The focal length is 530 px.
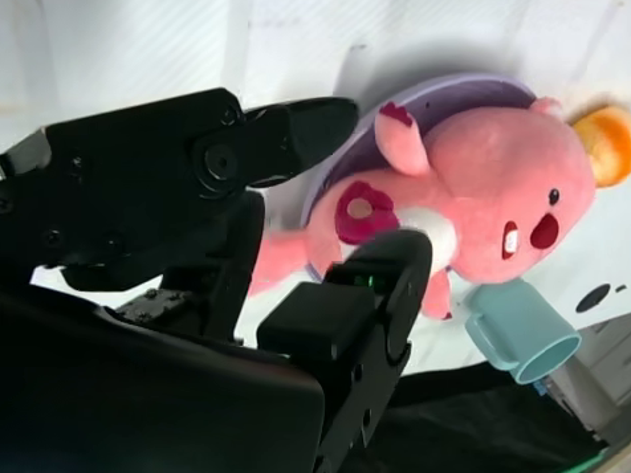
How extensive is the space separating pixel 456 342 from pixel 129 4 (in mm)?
522

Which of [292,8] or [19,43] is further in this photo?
[292,8]

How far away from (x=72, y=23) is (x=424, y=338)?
471mm

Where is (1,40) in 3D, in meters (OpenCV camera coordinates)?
(-0.133, -0.083, 0.229)

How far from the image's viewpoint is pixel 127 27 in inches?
9.68

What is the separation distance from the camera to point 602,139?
1.319ft

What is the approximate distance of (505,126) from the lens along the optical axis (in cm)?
30.5

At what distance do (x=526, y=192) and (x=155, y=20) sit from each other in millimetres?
214

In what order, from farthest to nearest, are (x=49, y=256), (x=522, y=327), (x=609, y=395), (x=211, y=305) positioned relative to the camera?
(x=609, y=395) > (x=522, y=327) > (x=211, y=305) > (x=49, y=256)

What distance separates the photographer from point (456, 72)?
34.1 centimetres

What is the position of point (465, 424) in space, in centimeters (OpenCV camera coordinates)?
(29.7, 37.2, 100.1)

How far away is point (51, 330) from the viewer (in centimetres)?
6.0

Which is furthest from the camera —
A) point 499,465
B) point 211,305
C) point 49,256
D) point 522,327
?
point 499,465

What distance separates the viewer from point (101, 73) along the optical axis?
0.255 metres

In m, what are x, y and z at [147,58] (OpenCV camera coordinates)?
(-0.081, -0.086, 0.259)

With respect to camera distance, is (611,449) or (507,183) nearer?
(507,183)

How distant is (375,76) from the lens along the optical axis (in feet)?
1.045

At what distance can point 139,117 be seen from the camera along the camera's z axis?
0.273 ft

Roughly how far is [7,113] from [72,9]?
0.192 ft

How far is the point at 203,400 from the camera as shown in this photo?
68mm

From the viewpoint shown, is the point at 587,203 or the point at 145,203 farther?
the point at 587,203

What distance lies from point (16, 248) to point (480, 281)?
29.7cm

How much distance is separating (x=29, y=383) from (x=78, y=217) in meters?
0.029
